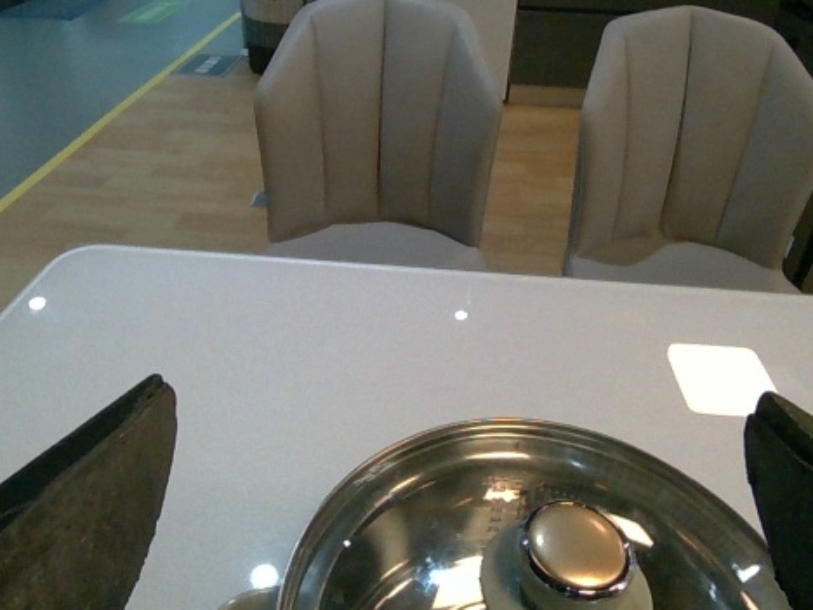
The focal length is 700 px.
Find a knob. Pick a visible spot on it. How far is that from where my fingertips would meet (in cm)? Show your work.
Where the fingertips would meet: at (455, 406), depth ≈ 10.2 cm
Knob: at (574, 553), depth ≈ 26.0 cm
Ahead = object depth - fingertip depth = 26.0 - 10.2 = 15.8 cm
Right of the fingertips ≈ 5.9 cm
Down from the fingertips ≈ 8.9 cm
Distance = √(ahead² + right² + down²) = √(15.8² + 5.9² + 8.9²) = 19.1 cm
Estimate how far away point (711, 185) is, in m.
1.420
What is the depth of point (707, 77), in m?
1.343
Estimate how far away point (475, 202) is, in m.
1.400
